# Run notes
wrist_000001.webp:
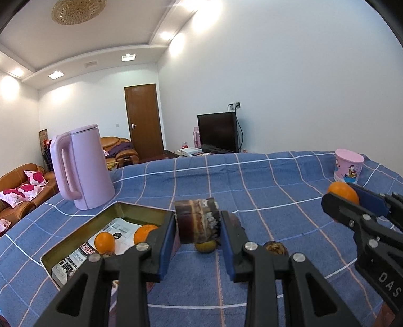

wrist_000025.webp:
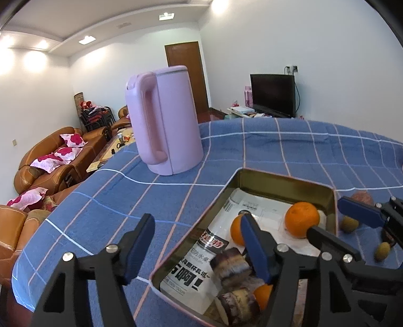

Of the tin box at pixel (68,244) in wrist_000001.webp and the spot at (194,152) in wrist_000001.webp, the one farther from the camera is the spot at (194,152) in wrist_000001.webp.
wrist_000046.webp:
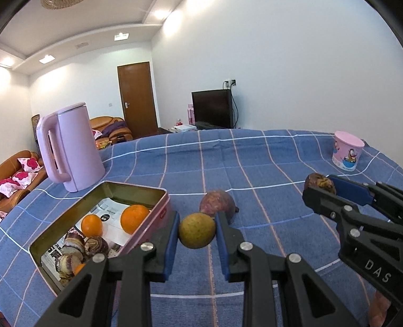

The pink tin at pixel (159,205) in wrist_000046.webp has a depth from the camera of 0.19 m.
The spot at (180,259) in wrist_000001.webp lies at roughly 0.19 m from the camera.
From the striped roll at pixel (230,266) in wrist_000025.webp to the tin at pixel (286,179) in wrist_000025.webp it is 0.14 m.
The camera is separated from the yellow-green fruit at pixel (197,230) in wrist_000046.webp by 0.10 m.
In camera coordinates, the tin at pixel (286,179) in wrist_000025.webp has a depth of 0.20 m.
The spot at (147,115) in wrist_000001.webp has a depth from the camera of 4.06 m.
